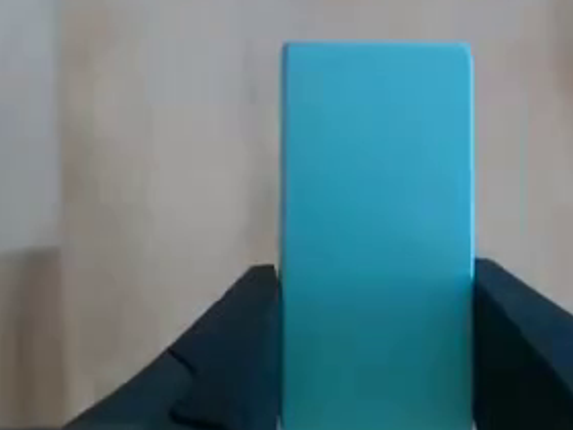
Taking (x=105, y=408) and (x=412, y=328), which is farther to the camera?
(x=412, y=328)

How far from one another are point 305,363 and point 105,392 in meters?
0.04

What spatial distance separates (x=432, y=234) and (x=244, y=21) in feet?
0.24

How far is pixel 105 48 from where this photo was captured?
13.9 cm

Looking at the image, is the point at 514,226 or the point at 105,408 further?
the point at 514,226

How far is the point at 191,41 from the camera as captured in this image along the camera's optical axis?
0.465 ft

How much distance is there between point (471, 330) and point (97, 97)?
8.9 cm

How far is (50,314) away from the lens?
12.0 centimetres

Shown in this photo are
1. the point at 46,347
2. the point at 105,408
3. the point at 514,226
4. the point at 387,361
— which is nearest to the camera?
the point at 105,408

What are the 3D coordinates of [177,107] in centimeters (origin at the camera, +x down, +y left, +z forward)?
(-2.3, 2.3, 13.9)

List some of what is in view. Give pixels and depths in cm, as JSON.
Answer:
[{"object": "teal block", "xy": [377, 179], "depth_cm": 9.4}]

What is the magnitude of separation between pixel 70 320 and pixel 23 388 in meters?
0.01

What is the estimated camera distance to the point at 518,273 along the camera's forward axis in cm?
14.5

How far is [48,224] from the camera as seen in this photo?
0.13 meters

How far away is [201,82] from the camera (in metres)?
0.14

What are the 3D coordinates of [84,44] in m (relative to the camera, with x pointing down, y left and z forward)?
(-0.036, 0.042, 0.138)

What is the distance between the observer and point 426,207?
0.309 feet

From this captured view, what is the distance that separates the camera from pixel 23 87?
135 millimetres
